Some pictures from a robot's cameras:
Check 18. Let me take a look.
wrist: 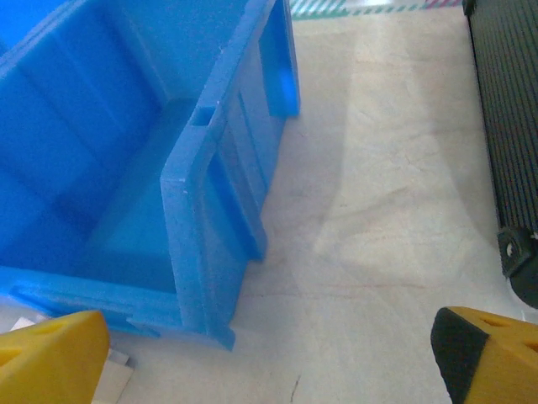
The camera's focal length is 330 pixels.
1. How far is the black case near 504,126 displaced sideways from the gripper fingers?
Right 13.4 cm.
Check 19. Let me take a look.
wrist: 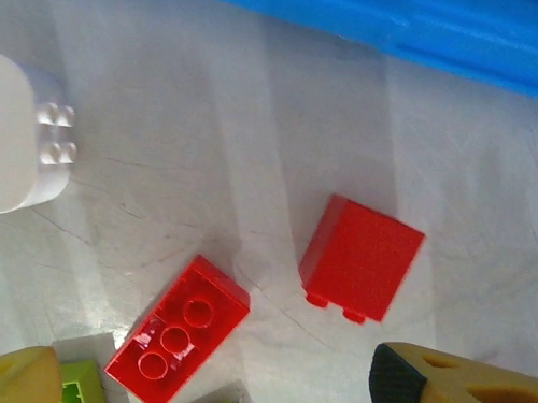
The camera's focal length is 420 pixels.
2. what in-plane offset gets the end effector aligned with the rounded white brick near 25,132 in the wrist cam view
Left 7.4 cm; up 2.7 cm.
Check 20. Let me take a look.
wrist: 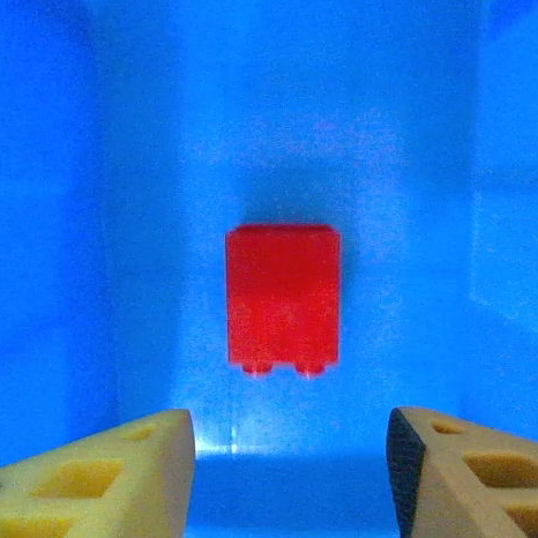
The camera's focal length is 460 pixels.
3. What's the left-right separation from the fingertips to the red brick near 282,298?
Left 0.2 cm.
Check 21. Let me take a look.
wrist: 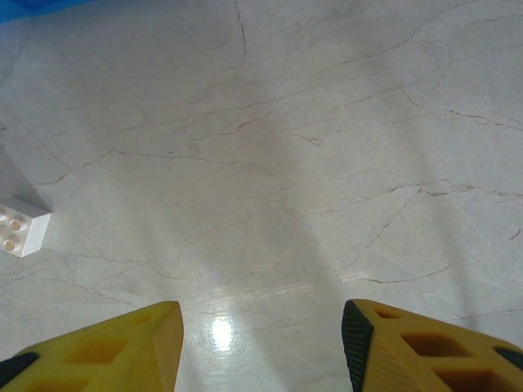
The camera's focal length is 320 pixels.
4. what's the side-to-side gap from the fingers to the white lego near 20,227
Left 16.4 cm.
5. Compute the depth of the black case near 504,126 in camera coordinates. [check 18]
18.5 cm.
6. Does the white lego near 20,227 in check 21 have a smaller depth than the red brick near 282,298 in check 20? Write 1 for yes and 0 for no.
0
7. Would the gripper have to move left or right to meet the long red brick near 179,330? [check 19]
Left.
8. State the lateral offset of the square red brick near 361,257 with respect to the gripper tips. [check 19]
Right 5.5 cm.
